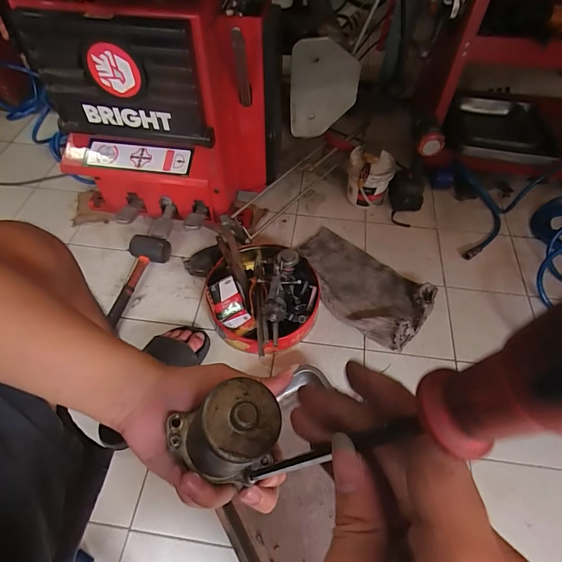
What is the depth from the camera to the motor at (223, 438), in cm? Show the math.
Edges: (165, 432), (280, 432)
Physical span across the line of sight ≈ 7.4 cm
Span in the image = 280 − 165 = 115 px
Focal length ≈ 380 px
Distance from the camera = focal length × physical span ÷ span in the image = 380 × 7.4 ÷ 115 = 24.5 cm
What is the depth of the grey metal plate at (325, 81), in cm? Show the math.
Edges: (319, 37), (319, 136)
Physical span across the line of sight ≈ 24.2 cm
Span in the image = 136 − 37 = 99 px
Distance from the camera = focal length × physical span ÷ span in the image = 380 × 24.2 ÷ 99 = 92.9 cm
